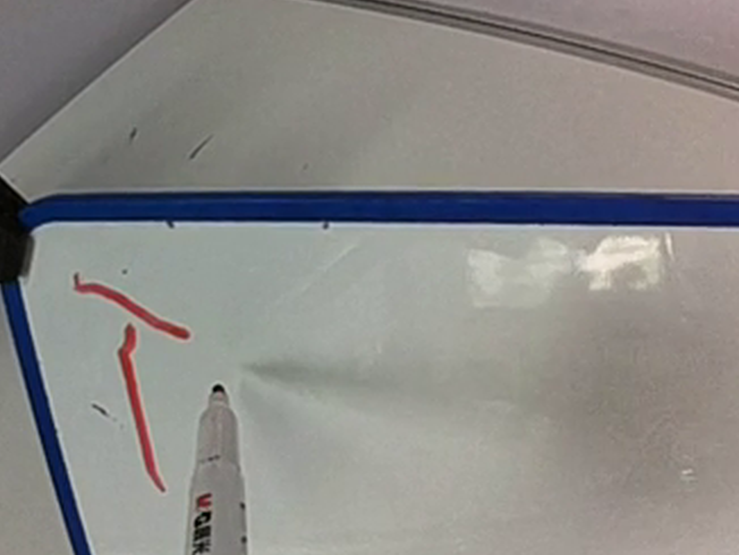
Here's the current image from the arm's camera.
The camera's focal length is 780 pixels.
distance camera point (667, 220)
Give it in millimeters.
142 millimeters
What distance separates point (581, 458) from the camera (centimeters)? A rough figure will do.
17 centimeters
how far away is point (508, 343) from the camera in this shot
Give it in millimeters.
160 millimeters
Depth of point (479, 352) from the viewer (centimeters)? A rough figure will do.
16 centimeters
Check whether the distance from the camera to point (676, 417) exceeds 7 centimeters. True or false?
true
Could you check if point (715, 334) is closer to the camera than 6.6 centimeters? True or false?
false
